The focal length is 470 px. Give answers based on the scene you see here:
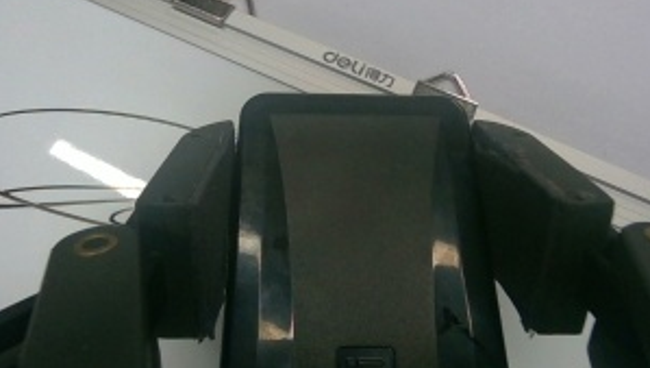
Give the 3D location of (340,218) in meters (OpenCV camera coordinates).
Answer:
(0.003, 0.006, 0.086)

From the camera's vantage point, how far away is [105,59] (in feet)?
0.45

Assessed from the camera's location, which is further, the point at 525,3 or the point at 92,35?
the point at 525,3

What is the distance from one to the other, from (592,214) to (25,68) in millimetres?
147

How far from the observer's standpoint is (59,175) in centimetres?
12.2

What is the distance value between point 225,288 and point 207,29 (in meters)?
0.09

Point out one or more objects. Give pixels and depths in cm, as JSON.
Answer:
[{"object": "black eraser", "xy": [355, 262], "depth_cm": 8.2}]

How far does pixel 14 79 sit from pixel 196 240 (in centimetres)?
10.0

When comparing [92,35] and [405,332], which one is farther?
[92,35]

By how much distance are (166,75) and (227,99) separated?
0.02m

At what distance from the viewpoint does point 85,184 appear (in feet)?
0.40

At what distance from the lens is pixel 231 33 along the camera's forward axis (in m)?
0.14

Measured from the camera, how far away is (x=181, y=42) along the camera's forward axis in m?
0.14

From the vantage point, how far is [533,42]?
163mm

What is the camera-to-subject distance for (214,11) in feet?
0.47

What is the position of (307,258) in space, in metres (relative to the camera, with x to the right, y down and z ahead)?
(-0.003, 0.013, 0.082)

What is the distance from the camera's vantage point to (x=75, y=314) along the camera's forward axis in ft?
0.18

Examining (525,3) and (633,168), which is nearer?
(633,168)
